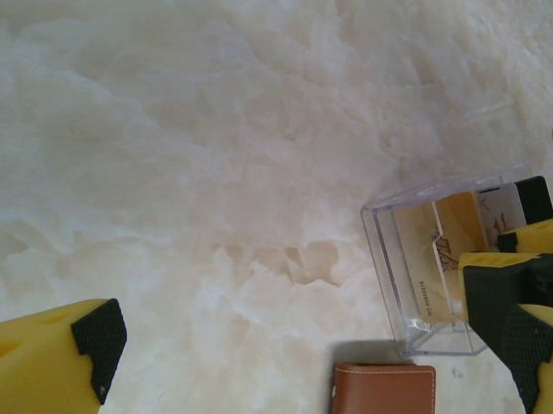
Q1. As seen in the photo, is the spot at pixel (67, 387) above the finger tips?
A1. no

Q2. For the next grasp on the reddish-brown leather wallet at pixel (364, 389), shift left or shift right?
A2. right

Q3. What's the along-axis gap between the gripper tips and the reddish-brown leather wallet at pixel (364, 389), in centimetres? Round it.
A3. 8 cm

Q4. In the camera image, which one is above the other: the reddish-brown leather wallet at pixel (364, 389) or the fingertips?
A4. the fingertips

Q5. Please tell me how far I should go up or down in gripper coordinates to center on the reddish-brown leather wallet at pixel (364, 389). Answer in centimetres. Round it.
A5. 13 cm down

